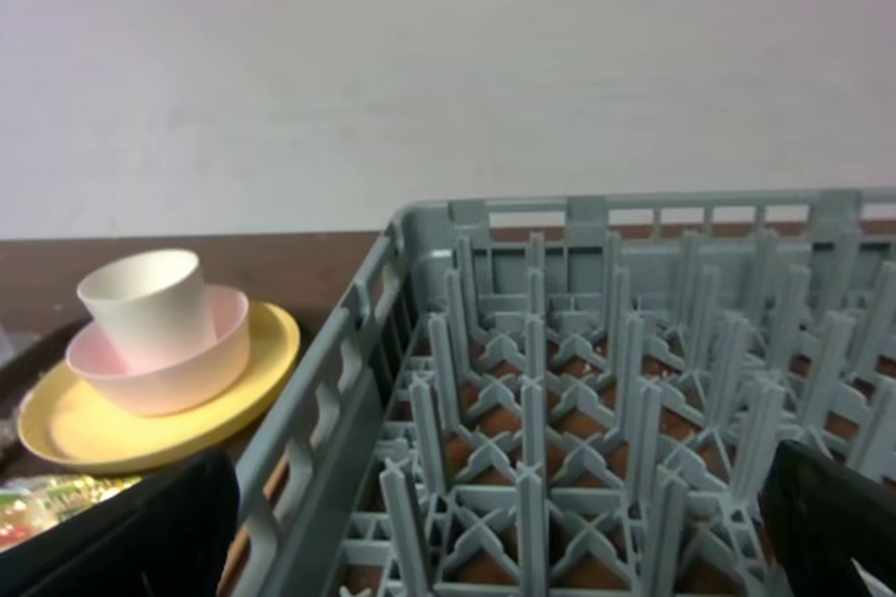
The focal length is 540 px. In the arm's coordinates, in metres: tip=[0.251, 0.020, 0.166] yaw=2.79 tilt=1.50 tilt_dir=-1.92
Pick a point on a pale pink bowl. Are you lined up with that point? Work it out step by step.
Pale pink bowl: at (166, 390)
Going straight down, the gripper lands: below the picture
Offset right in the picture ≈ -0.228 m
Offset up in the picture ≈ 0.212 m
Picture right, in the arm's axes = (cos(yaw), sin(yaw)) = (cos(2.79), sin(2.79)) = (-0.939, 0.344)
Picture up, in the arm's axes = (-sin(yaw), cos(yaw)) = (-0.344, -0.939)
Move = offset right * picture right + offset up * picture up = -0.228 * (-0.939, 0.344) + 0.212 * (-0.344, -0.939) = (0.141, -0.277) m
New position = tip + move = (0.251, 0.020) + (0.141, -0.277) = (0.392, -0.257) m
Length of the move = sqrt(0.141^2 + (-0.277)^2) = 0.311 m
Lined up (within 0.02 m)? 0.311 >= 0.02, so no
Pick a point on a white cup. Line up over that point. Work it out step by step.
White cup: at (158, 289)
Going straight down, the gripper lands: below the picture
Offset right in the picture ≈ -0.243 m
Offset up in the picture ≈ 0.265 m
Picture right, in the arm's axes = (cos(yaw), sin(yaw)) = (cos(2.79), sin(2.79)) = (-0.939, 0.344)
Picture up, in the arm's axes = (-sin(yaw), cos(yaw)) = (-0.344, -0.939)
Move = offset right * picture right + offset up * picture up = -0.243 * (-0.939, 0.344) + 0.265 * (-0.344, -0.939) = (0.137, -0.332) m
New position = tip + move = (0.251, 0.020) + (0.137, -0.332) = (0.388, -0.312) m
Length of the move = sqrt(0.137^2 + (-0.332)^2) = 0.359 m
Lined up to begin with (within 0.02 m)? 0.359 >= 0.02, so no
